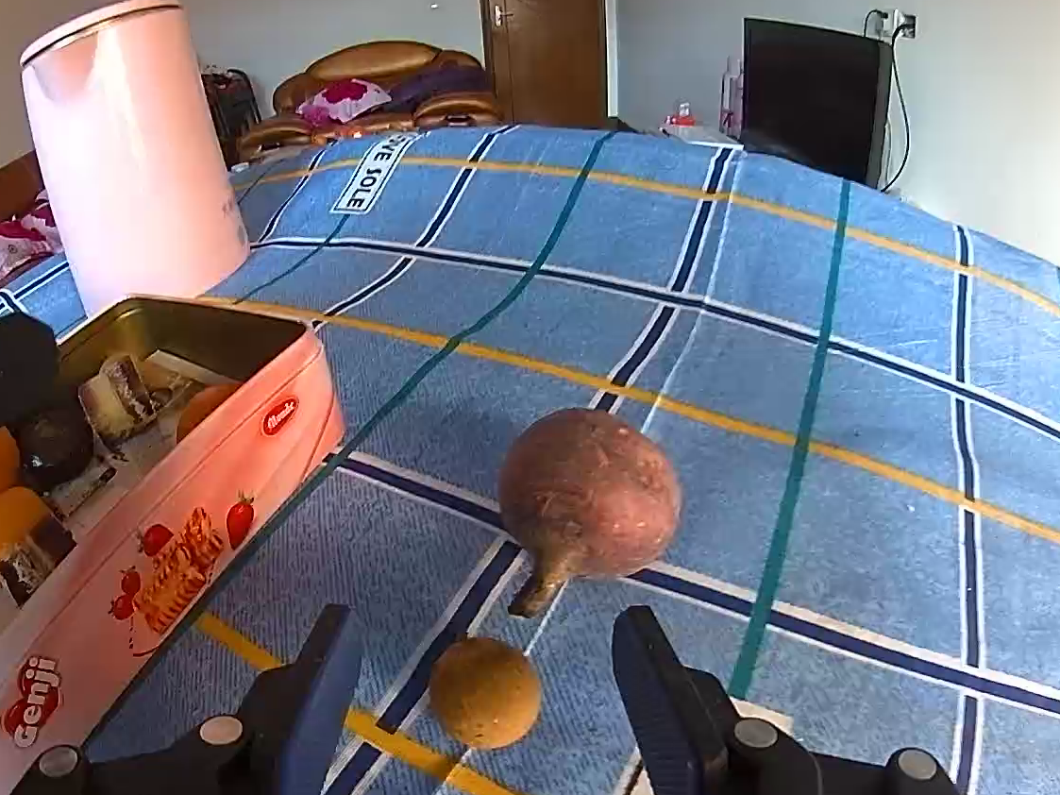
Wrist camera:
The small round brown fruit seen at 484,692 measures 2.7cm across.
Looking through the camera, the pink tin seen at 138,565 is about 14.6cm away.
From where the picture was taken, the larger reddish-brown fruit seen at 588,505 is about 14.2cm away.
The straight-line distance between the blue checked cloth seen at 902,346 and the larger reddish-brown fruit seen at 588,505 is 21.1cm.
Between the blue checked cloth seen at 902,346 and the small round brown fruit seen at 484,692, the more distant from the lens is the blue checked cloth.
